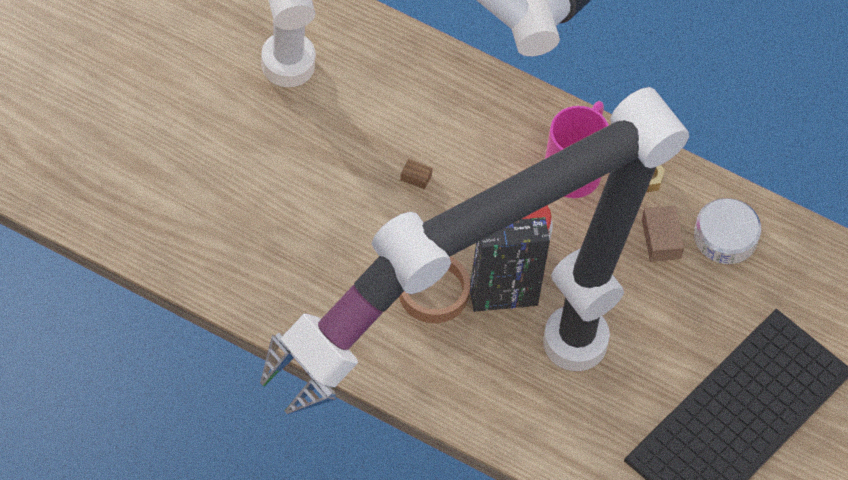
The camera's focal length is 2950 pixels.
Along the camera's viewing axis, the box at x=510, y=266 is 3.72 meters out.
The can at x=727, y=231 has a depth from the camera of 3.86 meters.
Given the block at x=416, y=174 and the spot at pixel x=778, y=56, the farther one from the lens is the spot at pixel x=778, y=56.
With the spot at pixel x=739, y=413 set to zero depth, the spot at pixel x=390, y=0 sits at 1.45 meters.
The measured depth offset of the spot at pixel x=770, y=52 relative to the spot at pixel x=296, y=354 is 1.84 meters.
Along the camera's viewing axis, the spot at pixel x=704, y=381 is 3.77 meters out.
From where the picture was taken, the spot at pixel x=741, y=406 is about 3.75 meters away.
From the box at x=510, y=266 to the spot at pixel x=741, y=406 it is 0.34 meters.
